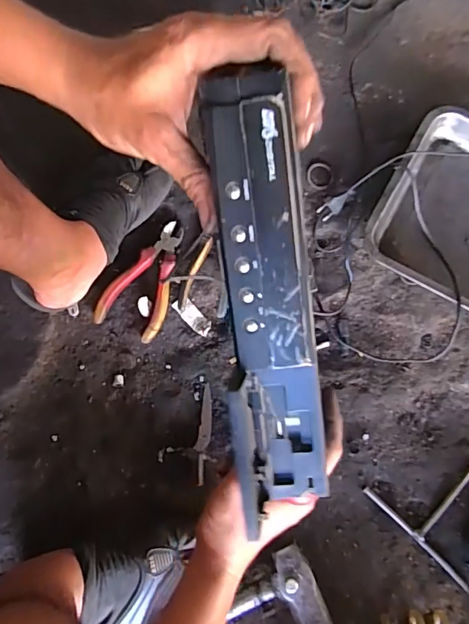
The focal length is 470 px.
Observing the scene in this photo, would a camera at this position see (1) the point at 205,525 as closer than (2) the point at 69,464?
Yes

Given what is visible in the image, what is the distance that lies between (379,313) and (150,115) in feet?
1.555

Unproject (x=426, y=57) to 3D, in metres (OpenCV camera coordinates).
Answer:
(0.302, -0.397, 0.750)

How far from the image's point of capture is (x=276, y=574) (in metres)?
0.544

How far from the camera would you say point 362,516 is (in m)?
0.587

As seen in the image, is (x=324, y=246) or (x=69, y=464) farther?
(x=324, y=246)

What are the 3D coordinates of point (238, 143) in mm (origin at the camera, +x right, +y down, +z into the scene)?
(3, -96, 277)

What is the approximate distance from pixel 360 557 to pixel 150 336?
405 mm

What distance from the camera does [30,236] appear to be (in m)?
0.485

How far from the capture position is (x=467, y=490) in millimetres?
597

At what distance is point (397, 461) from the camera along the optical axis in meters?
0.610

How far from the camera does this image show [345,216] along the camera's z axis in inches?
27.39

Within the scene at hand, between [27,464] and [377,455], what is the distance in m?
0.465

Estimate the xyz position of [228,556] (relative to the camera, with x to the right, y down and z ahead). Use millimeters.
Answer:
(-5, 200, 373)

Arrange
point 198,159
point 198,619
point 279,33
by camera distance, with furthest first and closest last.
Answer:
point 198,619 > point 198,159 > point 279,33

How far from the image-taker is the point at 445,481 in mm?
597

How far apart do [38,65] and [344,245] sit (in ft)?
1.575

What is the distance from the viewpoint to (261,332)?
0.965 feet

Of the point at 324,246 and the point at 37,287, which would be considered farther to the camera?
the point at 324,246

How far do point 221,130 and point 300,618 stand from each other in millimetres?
538

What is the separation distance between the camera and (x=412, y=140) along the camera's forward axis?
0.685 m

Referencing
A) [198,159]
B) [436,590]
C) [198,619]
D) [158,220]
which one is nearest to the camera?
[198,159]

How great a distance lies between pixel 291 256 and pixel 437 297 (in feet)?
1.492
